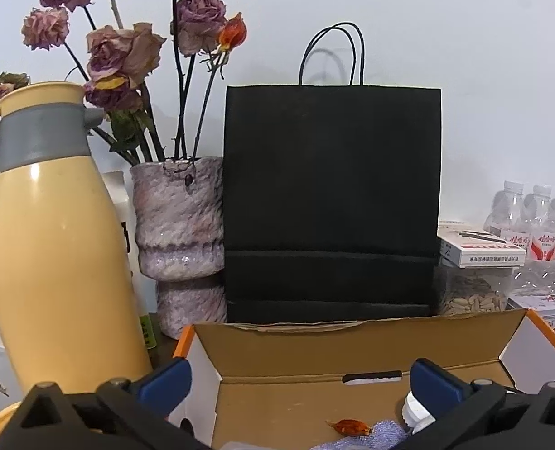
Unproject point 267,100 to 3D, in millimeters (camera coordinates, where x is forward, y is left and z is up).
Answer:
(374, 13, 146)

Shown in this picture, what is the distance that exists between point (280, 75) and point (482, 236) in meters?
0.353

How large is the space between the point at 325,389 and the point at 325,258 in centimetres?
15.8

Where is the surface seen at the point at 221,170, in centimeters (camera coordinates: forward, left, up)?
(41.1, 6.9, 6.8)

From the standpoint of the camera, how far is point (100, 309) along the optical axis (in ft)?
0.749

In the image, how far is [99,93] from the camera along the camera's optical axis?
28.9 centimetres

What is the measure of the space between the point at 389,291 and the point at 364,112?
0.214 metres

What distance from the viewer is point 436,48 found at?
0.425m

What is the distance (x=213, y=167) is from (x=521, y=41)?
0.545 m

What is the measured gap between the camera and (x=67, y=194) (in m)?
0.214

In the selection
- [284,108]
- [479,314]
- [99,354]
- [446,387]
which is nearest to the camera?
[446,387]

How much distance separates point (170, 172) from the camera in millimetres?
373

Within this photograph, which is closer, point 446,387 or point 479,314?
point 446,387

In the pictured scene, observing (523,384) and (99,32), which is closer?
(523,384)

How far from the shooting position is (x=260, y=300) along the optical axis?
1.337 feet

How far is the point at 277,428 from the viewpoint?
9.24 inches

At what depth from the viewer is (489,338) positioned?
270 millimetres

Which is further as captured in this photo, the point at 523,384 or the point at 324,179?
the point at 324,179

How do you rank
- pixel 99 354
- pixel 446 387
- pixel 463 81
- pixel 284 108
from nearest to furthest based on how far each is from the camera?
pixel 446 387 → pixel 99 354 → pixel 284 108 → pixel 463 81

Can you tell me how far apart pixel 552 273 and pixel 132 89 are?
2.104 ft

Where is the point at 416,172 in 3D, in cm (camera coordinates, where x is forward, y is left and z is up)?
(35.4, -15.4, 6.4)

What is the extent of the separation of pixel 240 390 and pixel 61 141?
261 millimetres

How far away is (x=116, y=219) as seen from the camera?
26.2 cm
